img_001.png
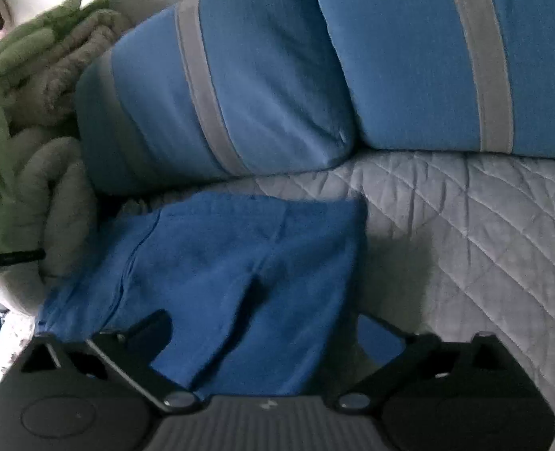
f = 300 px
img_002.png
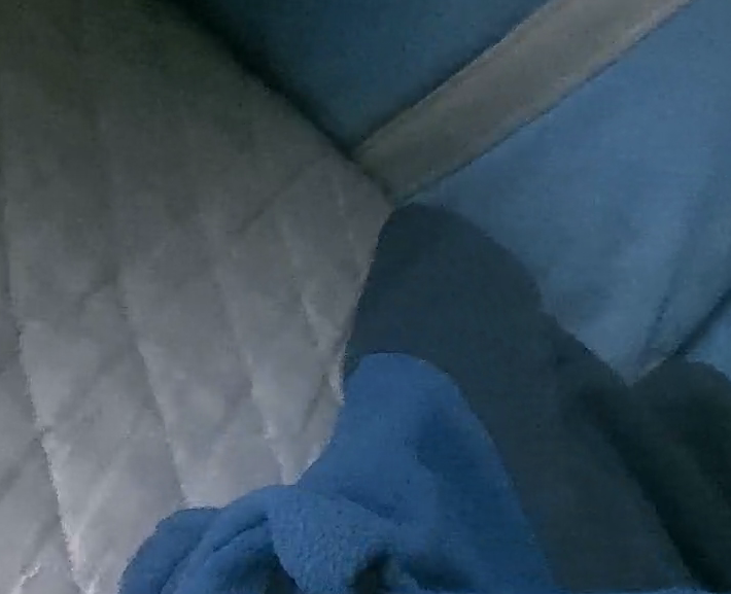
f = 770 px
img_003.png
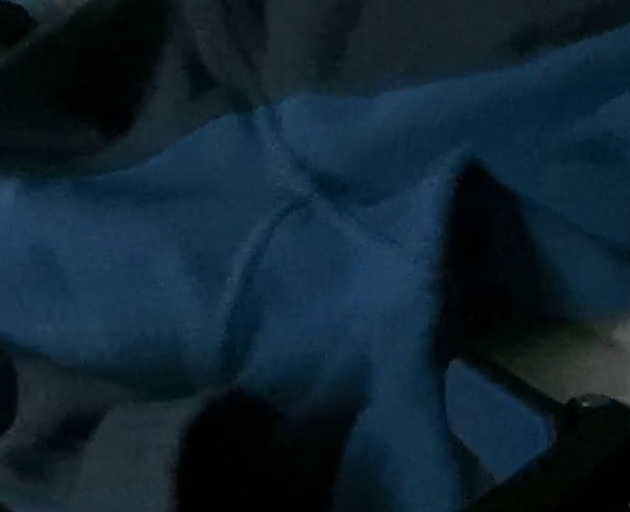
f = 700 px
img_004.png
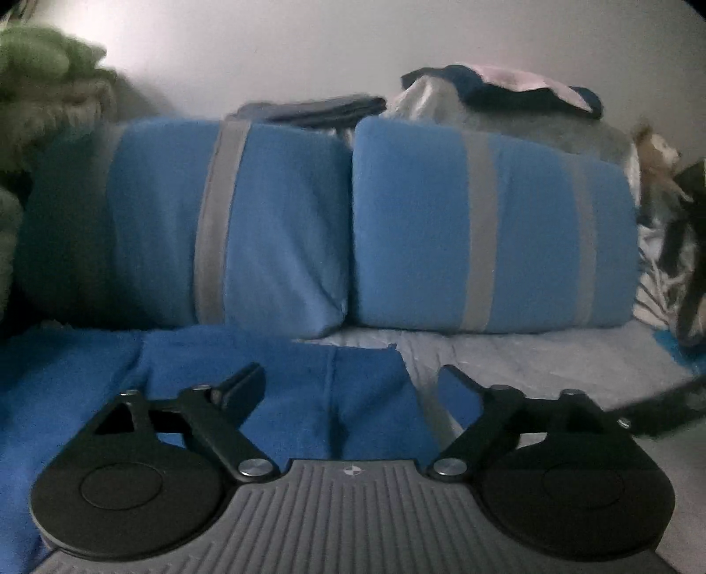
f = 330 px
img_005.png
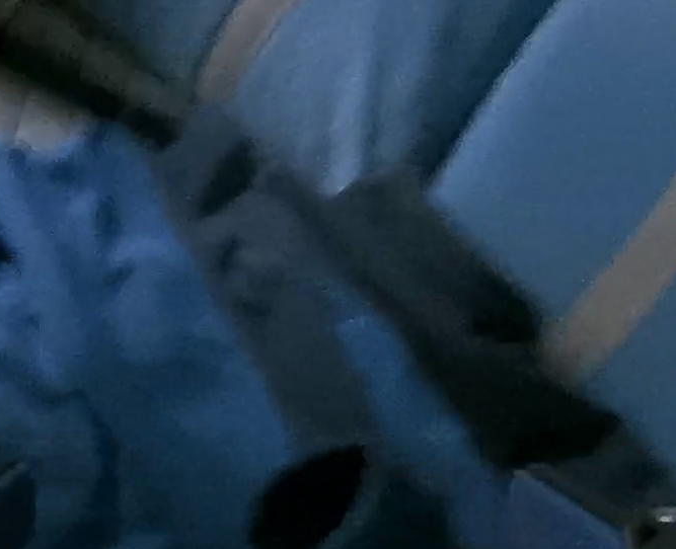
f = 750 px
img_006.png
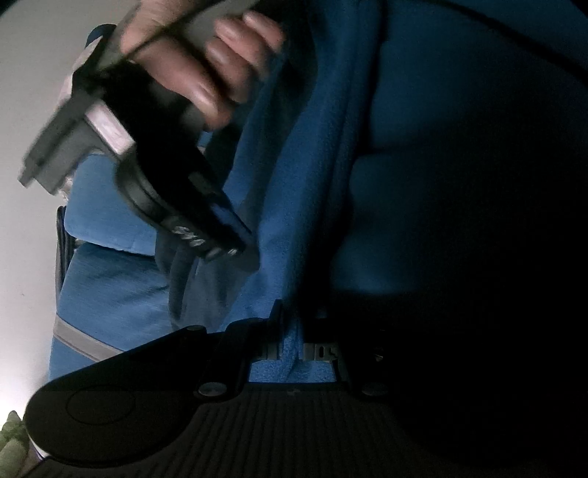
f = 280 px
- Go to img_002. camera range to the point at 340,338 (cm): 31.7
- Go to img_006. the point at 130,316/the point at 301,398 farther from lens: point at 130,316
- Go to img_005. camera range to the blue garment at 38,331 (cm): 39.4
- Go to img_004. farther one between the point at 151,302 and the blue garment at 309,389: point at 151,302
